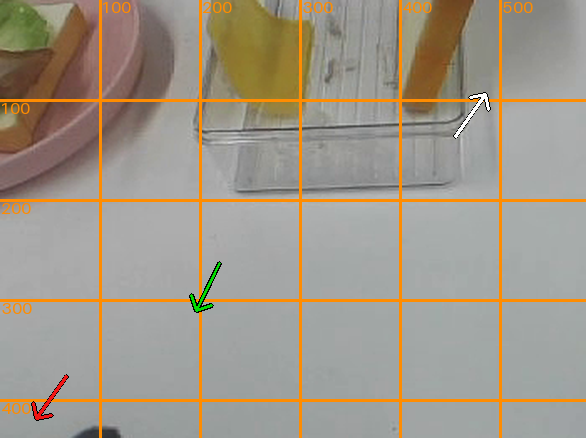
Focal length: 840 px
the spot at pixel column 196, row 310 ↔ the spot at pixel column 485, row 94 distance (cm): 20.1
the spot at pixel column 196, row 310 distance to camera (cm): 41.4
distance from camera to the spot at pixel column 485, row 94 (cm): 46.9
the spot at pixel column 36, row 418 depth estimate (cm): 39.3
